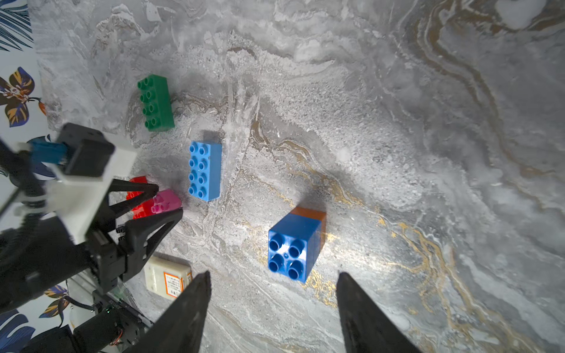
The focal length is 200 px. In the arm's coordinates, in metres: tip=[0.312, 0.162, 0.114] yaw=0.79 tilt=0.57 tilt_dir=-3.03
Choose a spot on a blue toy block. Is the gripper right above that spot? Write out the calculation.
Blue toy block: pixel (295, 236)
Spot straight below the gripper: (309, 239)
Offset right in the picture ≈ -0.009 m
Offset up in the picture ≈ 0.002 m
Picture right, in the arm's axes = (cos(yaw), sin(yaw)) = (cos(0.79), sin(0.79)) = (0.704, 0.710)
Picture up, in the arm's axes = (-sin(yaw), cos(yaw)) = (-0.710, 0.704)
Move = offset right × picture right + offset up × picture up = -0.009 × (0.704, 0.710) + 0.002 × (-0.710, 0.704) = (-0.008, -0.005) m
Goal = tip + move = (0.312, 0.162) + (-0.008, -0.005) = (0.304, 0.157) m
Length of the move = √((-0.008)² + (-0.005)²) = 0.009 m
Lined up (within 0.02 m)? 0.009 < 0.02, so yes
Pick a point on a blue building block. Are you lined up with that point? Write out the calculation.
Blue building block: pixel (204, 162)
Spot straight below the gripper: (309, 239)
Offset right in the picture ≈ -0.133 m
Offset up in the picture ≈ 0.047 m
Picture right, in the arm's axes = (cos(yaw), sin(yaw)) = (cos(0.79), sin(0.79)) = (0.704, 0.710)
Picture up, in the arm's axes = (-sin(yaw), cos(yaw)) = (-0.710, 0.704)
Move = offset right × picture right + offset up × picture up = -0.133 × (0.704, 0.710) + 0.047 × (-0.710, 0.704) = (-0.127, -0.061) m
Goal = tip + move = (0.312, 0.162) + (-0.127, -0.061) = (0.185, 0.101) m
Length of the move = √((-0.127)² + (-0.061)²) = 0.141 m
Lined up (within 0.02 m)? 0.141 ≥ 0.02, so no
